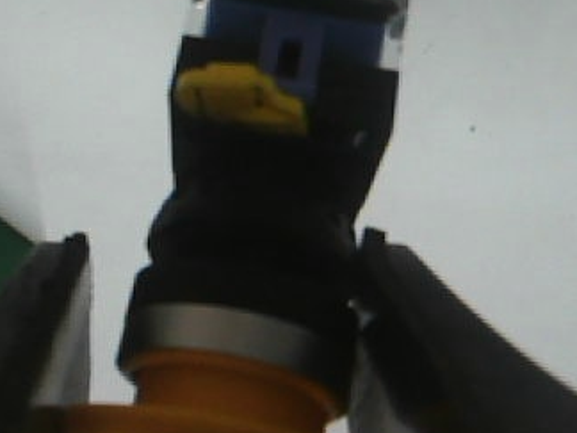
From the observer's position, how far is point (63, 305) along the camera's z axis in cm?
10.6

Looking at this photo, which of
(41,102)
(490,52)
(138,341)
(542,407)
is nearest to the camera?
(542,407)

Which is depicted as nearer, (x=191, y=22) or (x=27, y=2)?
(x=191, y=22)

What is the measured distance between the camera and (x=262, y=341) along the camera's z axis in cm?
9.9

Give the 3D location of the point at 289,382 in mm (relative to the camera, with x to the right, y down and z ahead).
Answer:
(0, 18, 100)

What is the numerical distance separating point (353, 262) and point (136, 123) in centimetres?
13.1

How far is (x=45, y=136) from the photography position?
238mm

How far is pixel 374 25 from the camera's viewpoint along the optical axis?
0.113 m

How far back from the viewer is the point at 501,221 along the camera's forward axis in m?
0.229

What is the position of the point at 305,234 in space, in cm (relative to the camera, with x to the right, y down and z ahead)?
(0.2, 0.2, 10.8)

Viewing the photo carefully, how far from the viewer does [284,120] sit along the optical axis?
0.361ft

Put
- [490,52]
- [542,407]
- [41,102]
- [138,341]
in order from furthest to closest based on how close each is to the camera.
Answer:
[41,102], [490,52], [138,341], [542,407]

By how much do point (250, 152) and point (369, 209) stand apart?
0.125 metres

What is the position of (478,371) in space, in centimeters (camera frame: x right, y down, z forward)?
(1.8, 1.4, 8.6)

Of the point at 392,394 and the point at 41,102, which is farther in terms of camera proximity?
the point at 41,102

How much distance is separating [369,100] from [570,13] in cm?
10.1

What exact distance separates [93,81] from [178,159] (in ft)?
0.389

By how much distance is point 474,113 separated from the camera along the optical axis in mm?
212

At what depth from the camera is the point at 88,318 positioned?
0.126 meters

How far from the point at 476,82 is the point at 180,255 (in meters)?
0.120

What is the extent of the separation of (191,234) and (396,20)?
4.0 centimetres

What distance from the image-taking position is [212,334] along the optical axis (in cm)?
9.8

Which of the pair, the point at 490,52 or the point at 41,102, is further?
the point at 41,102
